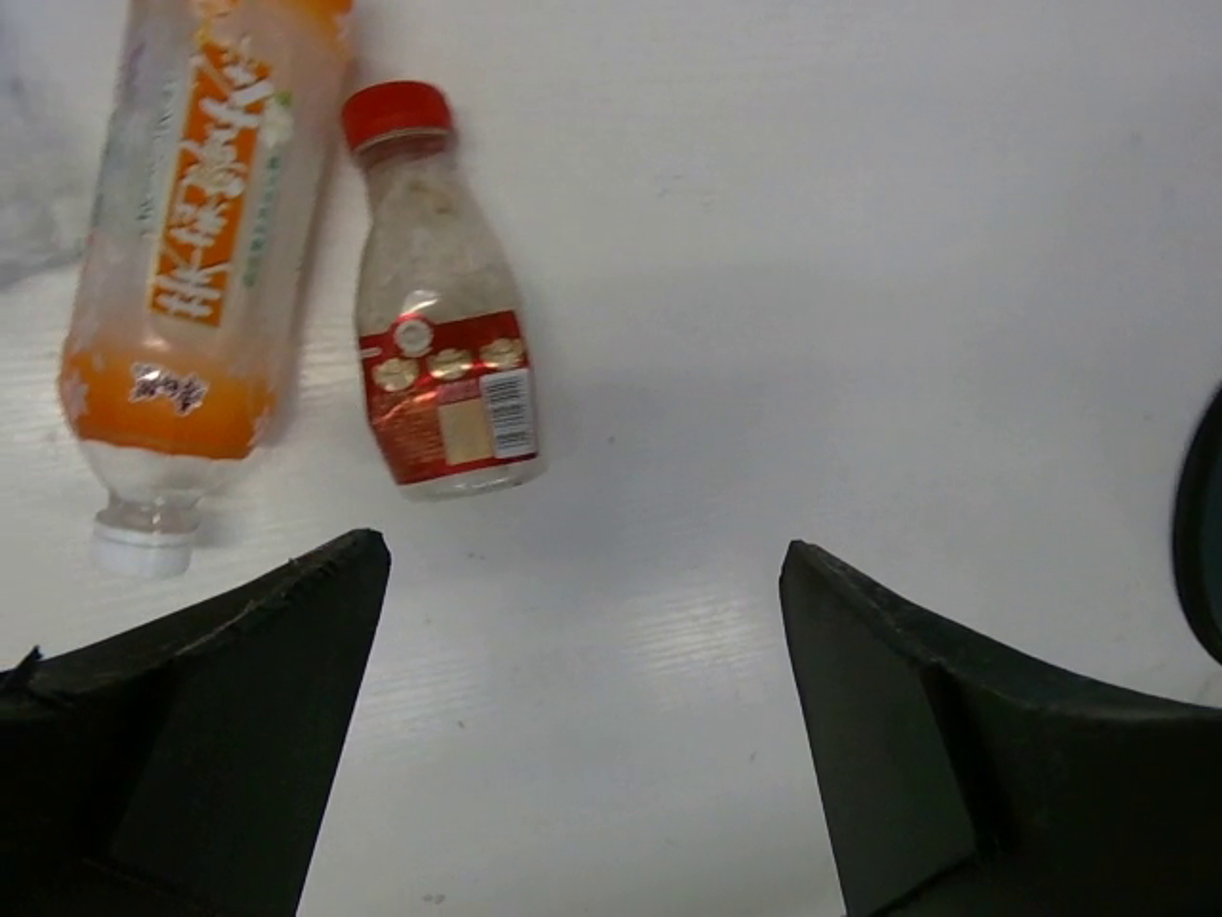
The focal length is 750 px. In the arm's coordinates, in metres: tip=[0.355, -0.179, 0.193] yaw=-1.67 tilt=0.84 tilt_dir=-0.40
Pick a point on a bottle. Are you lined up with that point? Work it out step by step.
Bottle: pixel (231, 85)
Where the gripper would land if lowered vertically: (487, 483)
Error right in the picture ≈ -0.077 m
Error up in the picture ≈ 0.122 m
Picture right, in the arm's axes = (cos(yaw), sin(yaw)) = (cos(-1.67), sin(-1.67)) = (-0.099, -0.995)
Picture up, in the arm's axes = (-sin(yaw), cos(yaw)) = (0.995, -0.099)
Move = error right · picture right + error up · picture up = -0.077 · (-0.099, -0.995) + 0.122 · (0.995, -0.099) = (0.129, 0.065) m
Target = tip + move = (0.355, -0.179) + (0.129, 0.065) = (0.484, -0.114) m
Length of the move = √(0.129² + 0.065²) = 0.144 m
Lined up (within 0.02 m)? 0.144 ≥ 0.02, so no
